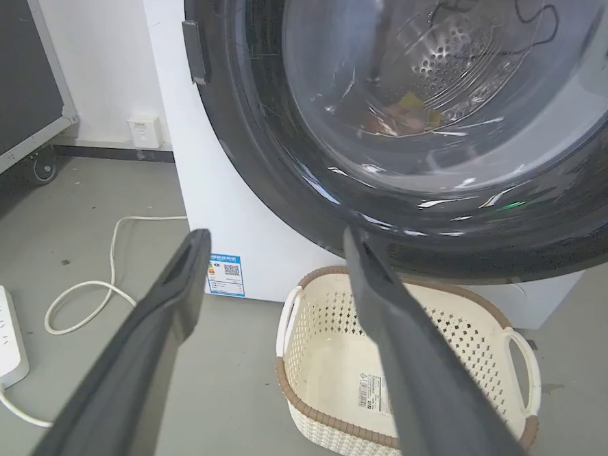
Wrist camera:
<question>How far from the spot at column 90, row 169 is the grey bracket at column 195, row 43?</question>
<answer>98.3 cm.</answer>
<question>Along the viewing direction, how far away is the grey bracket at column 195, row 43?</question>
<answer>33.0 cm.</answer>
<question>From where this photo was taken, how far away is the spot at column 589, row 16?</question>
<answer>32.6 cm.</answer>
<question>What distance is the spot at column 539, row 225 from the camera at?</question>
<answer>38.7 cm.</answer>
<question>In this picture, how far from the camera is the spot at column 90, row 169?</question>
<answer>109.2 cm.</answer>
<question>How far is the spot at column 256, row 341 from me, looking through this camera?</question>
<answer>60.7 cm.</answer>
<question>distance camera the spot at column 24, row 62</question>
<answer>82.4 cm.</answer>
